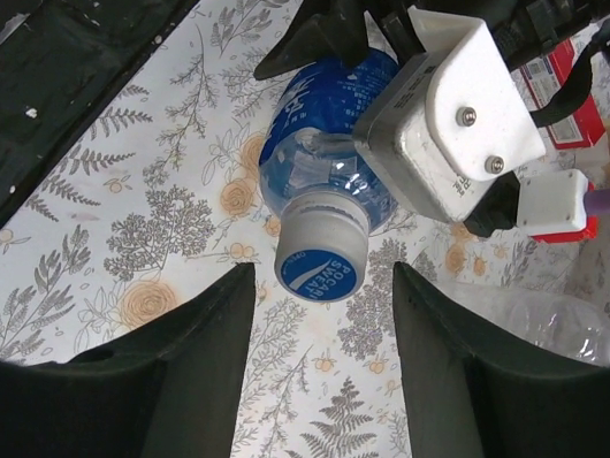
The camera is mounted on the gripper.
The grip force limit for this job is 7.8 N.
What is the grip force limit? The grip force limit is 7.8 N.
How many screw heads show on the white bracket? Two screw heads show on the white bracket.
Which is closer to where the photo was taken from, the blue-white cap at (321, 261) or the blue-labelled bottle at (325, 130)? The blue-white cap.
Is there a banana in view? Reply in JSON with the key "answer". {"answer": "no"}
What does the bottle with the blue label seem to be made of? It seems to be made of plastic.
